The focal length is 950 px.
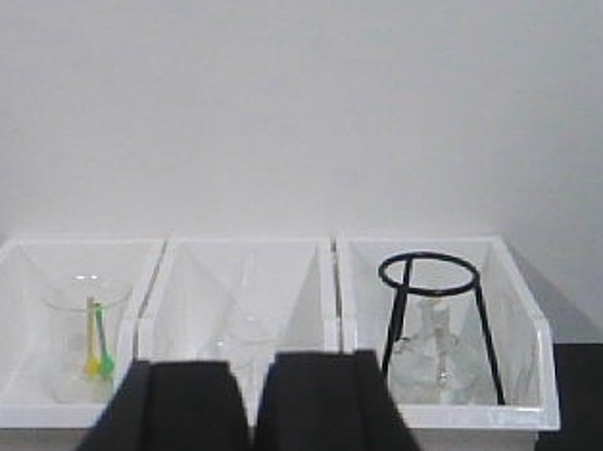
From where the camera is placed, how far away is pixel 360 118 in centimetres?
85.2

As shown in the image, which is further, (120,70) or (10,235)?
(10,235)

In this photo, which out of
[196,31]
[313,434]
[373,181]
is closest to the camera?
[313,434]

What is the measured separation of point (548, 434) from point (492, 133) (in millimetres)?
263

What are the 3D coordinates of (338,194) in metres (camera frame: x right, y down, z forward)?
(0.035, -0.028, 0.880)

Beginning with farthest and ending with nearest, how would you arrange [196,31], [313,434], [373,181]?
[373,181]
[196,31]
[313,434]

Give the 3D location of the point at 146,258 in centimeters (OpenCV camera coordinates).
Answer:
(-14.0, 3.0, 85.1)

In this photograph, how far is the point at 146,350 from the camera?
71.4 cm

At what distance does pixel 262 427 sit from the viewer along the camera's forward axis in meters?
0.101

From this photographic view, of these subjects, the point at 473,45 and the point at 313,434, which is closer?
the point at 313,434

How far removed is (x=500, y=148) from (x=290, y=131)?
0.622 feet

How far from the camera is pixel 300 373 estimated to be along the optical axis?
0.108 m

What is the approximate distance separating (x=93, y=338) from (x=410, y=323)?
26.1 cm

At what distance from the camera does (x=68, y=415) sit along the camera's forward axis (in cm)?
69.8

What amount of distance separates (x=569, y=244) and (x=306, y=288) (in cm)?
24.9

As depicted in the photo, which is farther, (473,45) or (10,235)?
(10,235)

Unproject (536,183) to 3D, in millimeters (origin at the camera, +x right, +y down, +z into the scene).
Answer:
(215, -39, 877)

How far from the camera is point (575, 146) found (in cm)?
86.4

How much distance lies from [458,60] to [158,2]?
26.7cm

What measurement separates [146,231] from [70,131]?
11.9 cm

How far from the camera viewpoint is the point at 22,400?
2.683ft

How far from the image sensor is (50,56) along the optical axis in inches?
32.54

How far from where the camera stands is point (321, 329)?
751 mm
